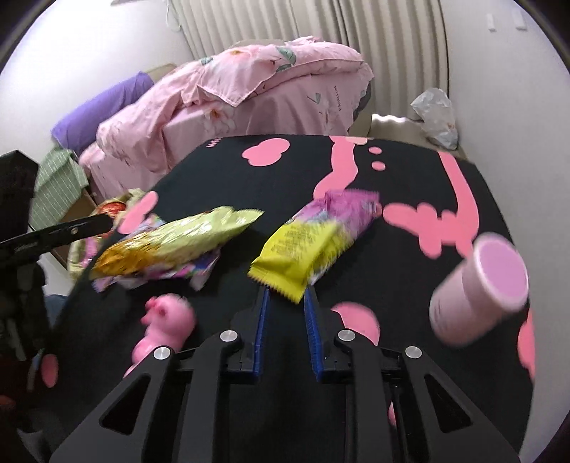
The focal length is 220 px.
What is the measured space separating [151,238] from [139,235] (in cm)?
1.6

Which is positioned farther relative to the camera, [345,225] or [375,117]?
[375,117]

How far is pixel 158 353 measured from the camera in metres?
0.063

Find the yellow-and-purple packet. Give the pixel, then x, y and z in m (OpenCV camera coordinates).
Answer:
(306, 249), at (0.015, 0.007, 0.161)

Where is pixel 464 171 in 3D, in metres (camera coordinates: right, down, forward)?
(0.266, -0.101, 0.237)

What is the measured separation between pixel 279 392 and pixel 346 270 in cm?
10.5

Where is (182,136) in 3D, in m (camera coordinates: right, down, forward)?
(-0.280, -0.279, 0.504)

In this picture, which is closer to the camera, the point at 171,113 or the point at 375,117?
the point at 171,113

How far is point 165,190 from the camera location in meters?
0.300

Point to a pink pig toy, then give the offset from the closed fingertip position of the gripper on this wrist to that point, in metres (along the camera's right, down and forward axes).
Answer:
[164, 327], offset (-0.086, 0.025, 0.000)

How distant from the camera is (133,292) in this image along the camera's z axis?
182mm

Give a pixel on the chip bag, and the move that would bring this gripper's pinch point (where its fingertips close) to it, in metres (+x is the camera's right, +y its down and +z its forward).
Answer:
(171, 245), offset (-0.095, -0.031, 0.035)

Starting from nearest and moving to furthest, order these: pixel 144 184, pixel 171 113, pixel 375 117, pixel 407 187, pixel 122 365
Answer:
pixel 122 365, pixel 407 187, pixel 171 113, pixel 144 184, pixel 375 117

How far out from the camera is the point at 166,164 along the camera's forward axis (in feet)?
1.915

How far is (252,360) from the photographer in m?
0.069

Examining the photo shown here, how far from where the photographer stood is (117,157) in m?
0.556

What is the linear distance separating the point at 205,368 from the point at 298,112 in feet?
1.570

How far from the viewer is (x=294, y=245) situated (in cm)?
16.4

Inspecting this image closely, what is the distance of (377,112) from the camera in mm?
1699

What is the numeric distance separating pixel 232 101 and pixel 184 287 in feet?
1.040

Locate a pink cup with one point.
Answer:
[480,289]
